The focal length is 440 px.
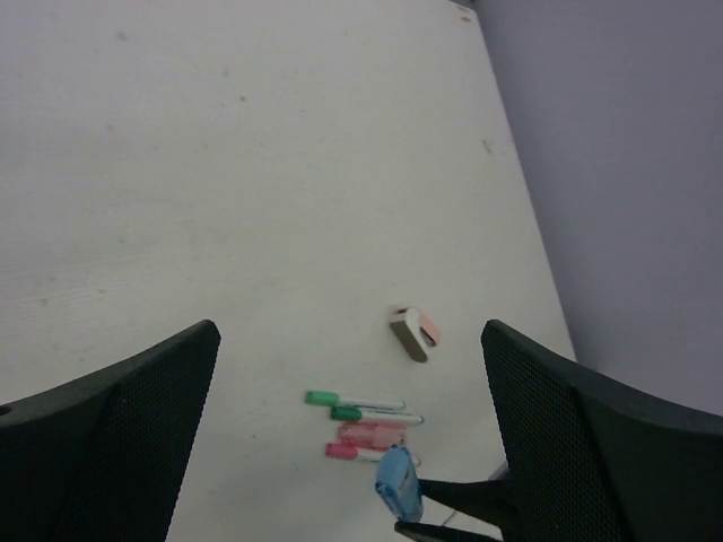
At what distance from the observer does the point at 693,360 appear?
70.3 cm

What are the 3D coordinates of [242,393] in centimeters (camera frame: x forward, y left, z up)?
(36.9, 10.6, -10.0)

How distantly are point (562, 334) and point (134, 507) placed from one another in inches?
30.46

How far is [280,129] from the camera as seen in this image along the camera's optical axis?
44.9cm

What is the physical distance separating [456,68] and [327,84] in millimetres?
298

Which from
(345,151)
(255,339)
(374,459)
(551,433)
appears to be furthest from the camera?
(345,151)

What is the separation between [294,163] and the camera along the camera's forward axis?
1.487ft

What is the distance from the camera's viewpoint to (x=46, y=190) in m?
0.305

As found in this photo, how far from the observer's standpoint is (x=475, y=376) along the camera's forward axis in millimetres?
582

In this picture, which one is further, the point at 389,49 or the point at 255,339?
the point at 389,49

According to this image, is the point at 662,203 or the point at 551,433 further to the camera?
the point at 662,203

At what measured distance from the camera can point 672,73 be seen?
25.69 inches

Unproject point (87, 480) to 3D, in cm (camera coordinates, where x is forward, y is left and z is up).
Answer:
(8.4, 5.4, -4.0)

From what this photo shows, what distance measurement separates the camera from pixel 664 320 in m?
0.720

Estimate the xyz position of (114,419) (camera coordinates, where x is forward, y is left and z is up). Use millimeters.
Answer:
(93, 54, -31)

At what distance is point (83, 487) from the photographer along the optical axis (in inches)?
3.25

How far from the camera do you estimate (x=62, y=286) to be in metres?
0.300

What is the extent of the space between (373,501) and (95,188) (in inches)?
14.74

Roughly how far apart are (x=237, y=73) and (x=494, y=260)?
435 mm

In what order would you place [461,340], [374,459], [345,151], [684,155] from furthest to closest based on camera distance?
[684,155]
[461,340]
[345,151]
[374,459]

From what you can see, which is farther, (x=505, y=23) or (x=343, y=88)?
(x=505, y=23)

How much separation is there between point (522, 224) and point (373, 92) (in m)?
0.351

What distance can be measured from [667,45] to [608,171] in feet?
0.633
